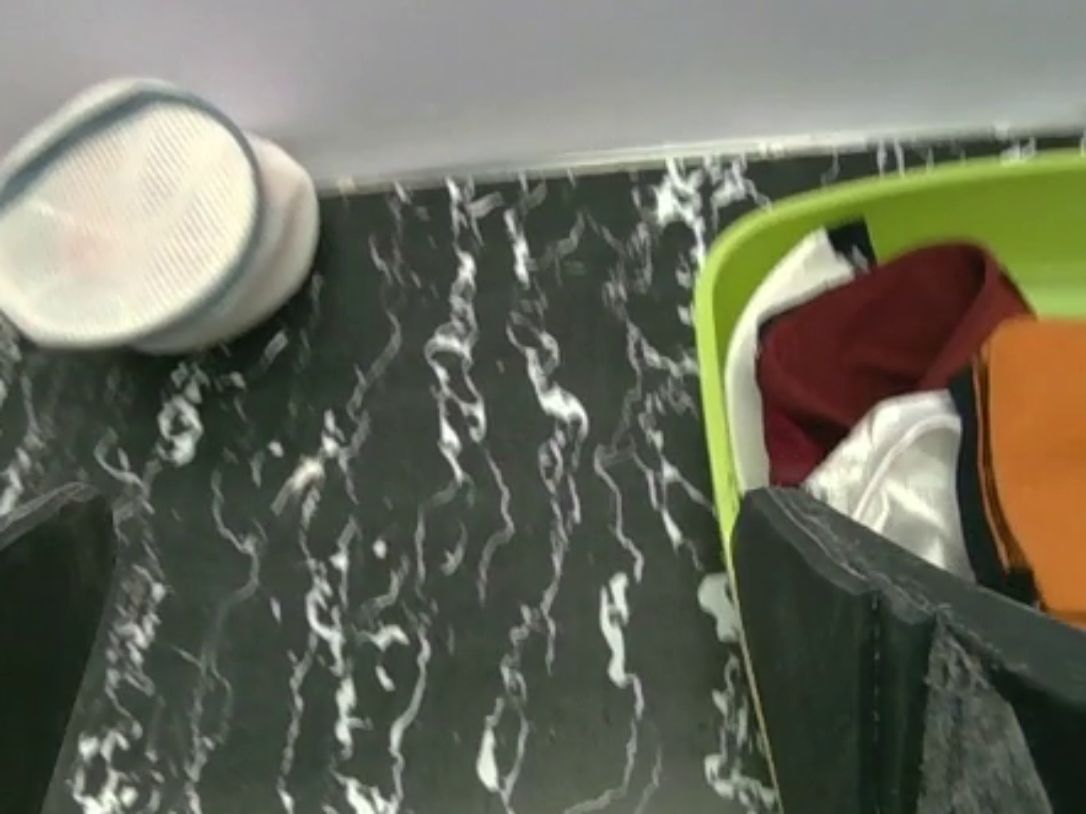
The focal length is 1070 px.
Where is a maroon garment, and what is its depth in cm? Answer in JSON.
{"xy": [885, 338], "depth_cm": 44.1}
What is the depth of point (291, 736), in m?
0.491
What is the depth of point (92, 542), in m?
0.143
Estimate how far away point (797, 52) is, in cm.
61.5
